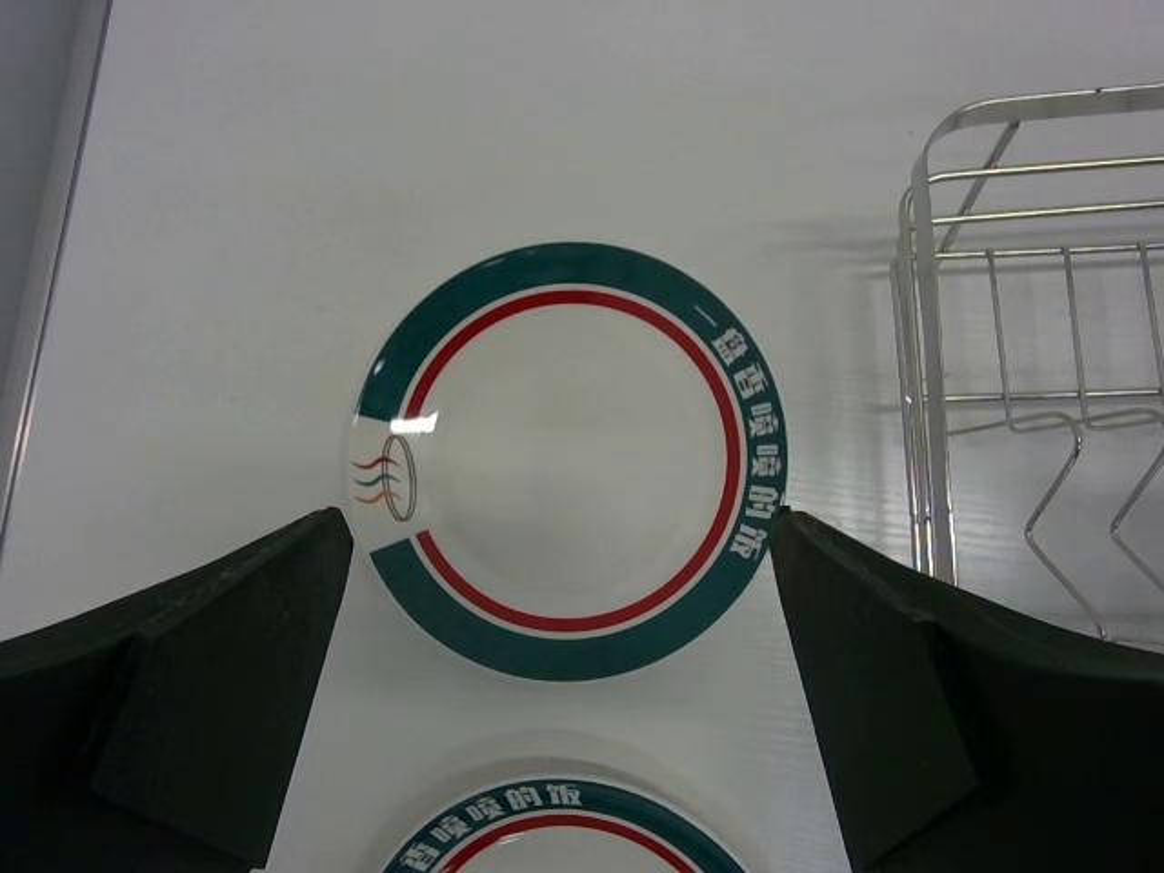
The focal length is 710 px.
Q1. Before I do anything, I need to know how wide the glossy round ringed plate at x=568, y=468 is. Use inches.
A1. Approximately 7.8 in

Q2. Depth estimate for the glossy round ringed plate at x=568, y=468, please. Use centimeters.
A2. Approximately 33.4 cm

